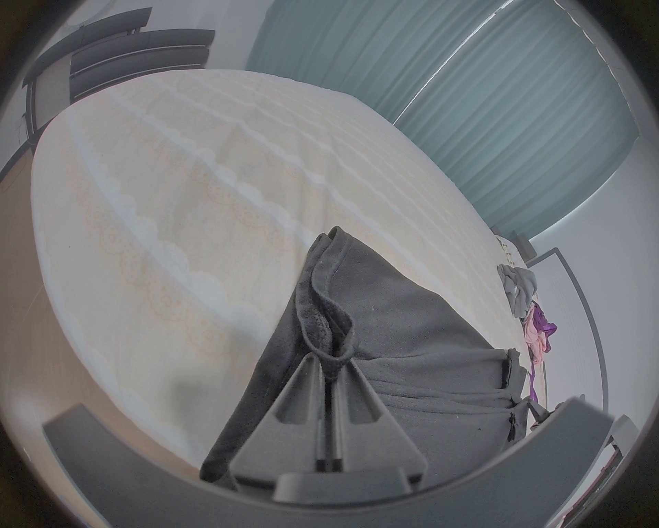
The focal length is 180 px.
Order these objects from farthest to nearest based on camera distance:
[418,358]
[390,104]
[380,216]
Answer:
[390,104] > [380,216] > [418,358]

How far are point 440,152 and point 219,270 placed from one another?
5.599ft

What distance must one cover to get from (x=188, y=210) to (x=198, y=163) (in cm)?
5.3

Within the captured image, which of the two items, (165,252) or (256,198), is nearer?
(165,252)

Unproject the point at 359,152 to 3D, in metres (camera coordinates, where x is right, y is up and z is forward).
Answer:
(0.055, 0.205, 0.291)

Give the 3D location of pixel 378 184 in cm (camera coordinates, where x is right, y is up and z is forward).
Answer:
(7.7, 12.6, 26.0)

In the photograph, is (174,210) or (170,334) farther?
(174,210)

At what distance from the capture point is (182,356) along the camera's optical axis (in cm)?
6.6

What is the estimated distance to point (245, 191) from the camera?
0.128 meters

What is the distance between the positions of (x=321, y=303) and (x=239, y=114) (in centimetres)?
26.3

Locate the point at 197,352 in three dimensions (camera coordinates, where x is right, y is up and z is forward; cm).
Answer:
(-6.6, -4.4, 7.1)

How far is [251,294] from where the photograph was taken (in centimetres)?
9.8

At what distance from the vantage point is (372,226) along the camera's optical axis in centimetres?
19.5

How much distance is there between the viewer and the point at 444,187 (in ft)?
2.022

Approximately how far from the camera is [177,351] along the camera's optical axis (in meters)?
0.066

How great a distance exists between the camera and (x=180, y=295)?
77 millimetres

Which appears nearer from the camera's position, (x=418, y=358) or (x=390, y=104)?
(x=418, y=358)

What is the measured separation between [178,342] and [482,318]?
0.399m

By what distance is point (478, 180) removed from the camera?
114.8 centimetres

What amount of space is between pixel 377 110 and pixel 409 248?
1552 mm

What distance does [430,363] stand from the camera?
0.133 metres

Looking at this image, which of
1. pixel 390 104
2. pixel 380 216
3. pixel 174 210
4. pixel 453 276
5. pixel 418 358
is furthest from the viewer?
pixel 390 104

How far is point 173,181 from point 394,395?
8.94 inches
